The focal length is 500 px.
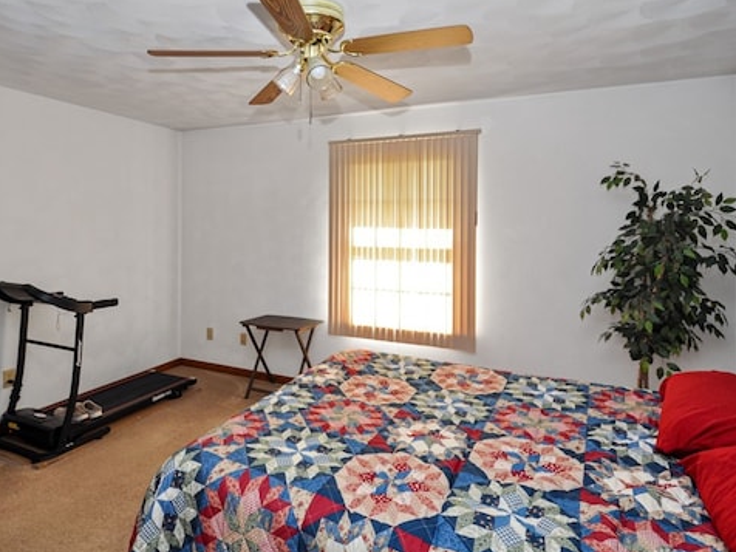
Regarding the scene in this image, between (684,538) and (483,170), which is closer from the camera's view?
(684,538)

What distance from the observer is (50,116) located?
11.2 feet

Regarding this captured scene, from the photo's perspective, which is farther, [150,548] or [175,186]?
[175,186]

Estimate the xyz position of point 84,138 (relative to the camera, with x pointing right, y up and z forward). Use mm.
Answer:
(-2268, 1100, 3715)

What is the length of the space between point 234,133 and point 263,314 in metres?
1.73

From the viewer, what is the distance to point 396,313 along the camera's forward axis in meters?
4.10

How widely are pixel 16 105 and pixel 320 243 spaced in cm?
249

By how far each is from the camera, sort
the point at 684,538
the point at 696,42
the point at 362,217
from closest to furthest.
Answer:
the point at 684,538 < the point at 696,42 < the point at 362,217

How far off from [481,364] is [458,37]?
2.72 meters

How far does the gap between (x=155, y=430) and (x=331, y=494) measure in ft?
7.92

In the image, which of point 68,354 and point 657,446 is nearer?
point 657,446

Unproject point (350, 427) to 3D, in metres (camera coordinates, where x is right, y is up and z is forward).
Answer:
(-0.08, -0.60, 1.99)

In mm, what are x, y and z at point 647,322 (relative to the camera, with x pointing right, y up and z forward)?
(1499, -247, 2870)

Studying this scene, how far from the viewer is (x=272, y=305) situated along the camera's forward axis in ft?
14.9

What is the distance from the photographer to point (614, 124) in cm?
347

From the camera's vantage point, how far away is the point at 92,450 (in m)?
3.06

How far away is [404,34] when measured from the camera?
1.70m

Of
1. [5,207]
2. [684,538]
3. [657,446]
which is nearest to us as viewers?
[684,538]

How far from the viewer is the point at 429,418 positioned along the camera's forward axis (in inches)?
84.0

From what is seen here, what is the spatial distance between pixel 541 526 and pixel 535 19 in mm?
2055

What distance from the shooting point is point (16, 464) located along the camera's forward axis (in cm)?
284

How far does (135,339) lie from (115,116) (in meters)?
1.98

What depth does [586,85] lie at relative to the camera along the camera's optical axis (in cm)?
340
